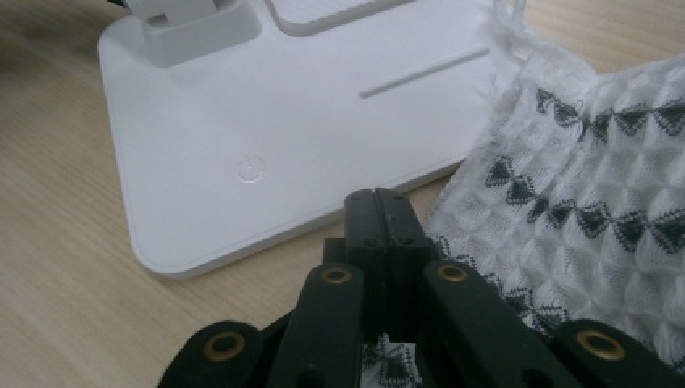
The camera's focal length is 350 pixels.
Q1. Distance from camera: which is greater, point 159,178 or point 356,212?
A1. point 159,178

Q2. How far does the camera sit from point 569,102?
A2. 0.131 m

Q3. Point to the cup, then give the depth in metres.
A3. No cup in view, so I can't say.

Q4. Calculate the distance from point 561,256 to the white waffle cloth at 584,201.
A4. 0.018 m

